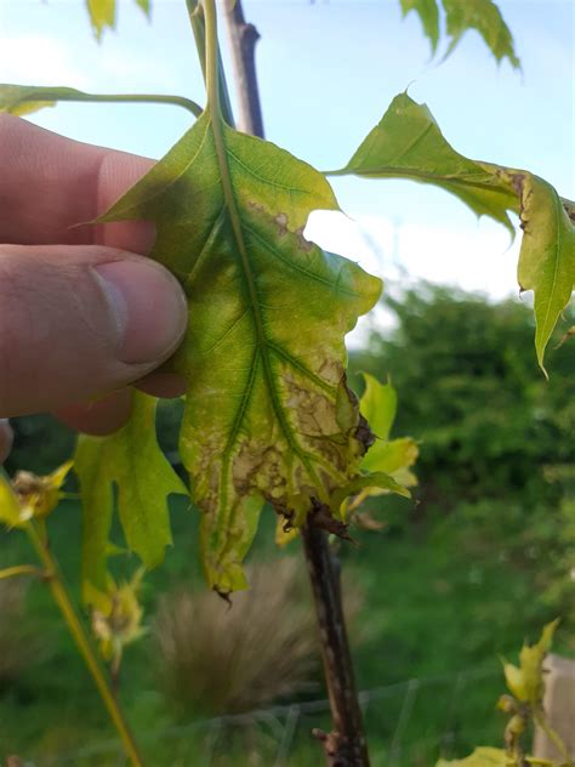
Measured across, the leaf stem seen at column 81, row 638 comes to 0.3 centimeters.
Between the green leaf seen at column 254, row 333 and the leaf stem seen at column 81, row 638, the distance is 11.0 centimeters.
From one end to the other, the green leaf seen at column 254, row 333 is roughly 8.3 centimeters.
